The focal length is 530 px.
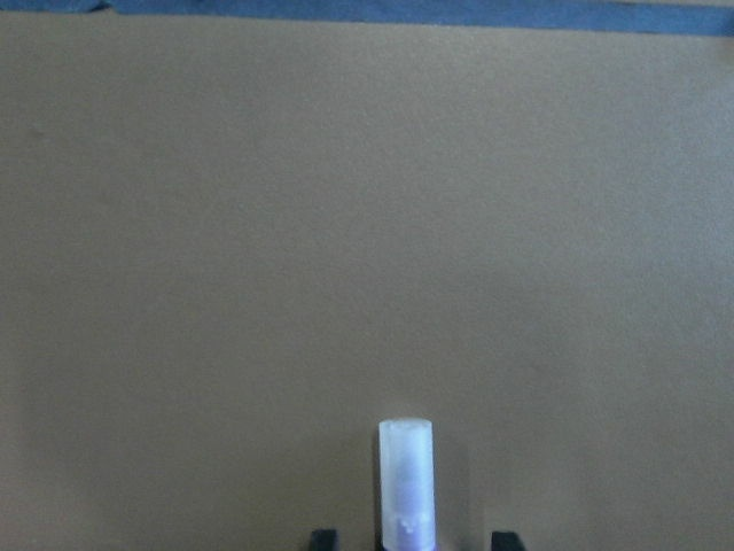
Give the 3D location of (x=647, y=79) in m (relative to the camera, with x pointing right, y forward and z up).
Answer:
(0.092, 0.174, 0.064)

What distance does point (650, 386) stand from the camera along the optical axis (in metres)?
0.171

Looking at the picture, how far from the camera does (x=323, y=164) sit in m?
0.166

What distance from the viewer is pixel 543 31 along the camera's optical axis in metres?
0.172

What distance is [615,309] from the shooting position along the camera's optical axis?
171 millimetres

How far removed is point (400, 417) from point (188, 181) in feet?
0.321

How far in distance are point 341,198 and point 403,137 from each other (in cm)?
2.8

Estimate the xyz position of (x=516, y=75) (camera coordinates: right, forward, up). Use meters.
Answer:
(0.048, 0.171, 0.064)

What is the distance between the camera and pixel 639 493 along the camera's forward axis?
170mm

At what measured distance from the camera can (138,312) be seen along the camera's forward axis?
0.527 ft

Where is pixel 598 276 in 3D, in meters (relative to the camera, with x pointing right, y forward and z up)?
(0.074, 0.171, -0.001)

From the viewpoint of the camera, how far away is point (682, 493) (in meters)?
0.171

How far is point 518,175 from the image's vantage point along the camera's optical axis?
0.170 meters

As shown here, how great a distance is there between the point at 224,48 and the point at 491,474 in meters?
0.157

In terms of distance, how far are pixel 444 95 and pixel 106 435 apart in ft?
0.484

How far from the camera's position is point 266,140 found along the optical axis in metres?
0.165

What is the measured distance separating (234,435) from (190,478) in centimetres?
1.8

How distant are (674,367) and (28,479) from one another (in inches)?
8.01
